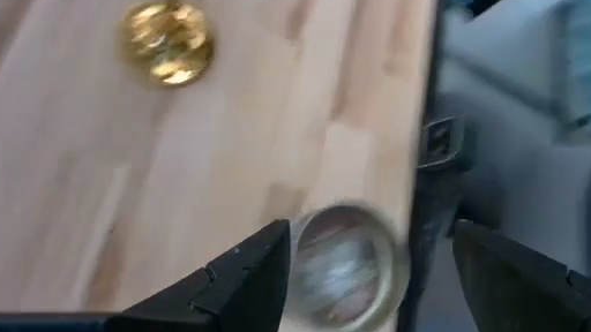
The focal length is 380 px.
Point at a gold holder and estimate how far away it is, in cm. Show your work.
Location: (164, 30)
Edge pixels: (122, 47), (204, 15)
Size in pixels = √((204 - 122)² + (47 - 15)²) = 88 px
Physical size ≈ 6.5 cm
Distance from the camera = focal length × physical size / size in pixels = 380 × 6.5 / 88 = 28.1 cm
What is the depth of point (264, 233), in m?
0.093
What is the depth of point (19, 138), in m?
0.223
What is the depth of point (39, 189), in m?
0.223
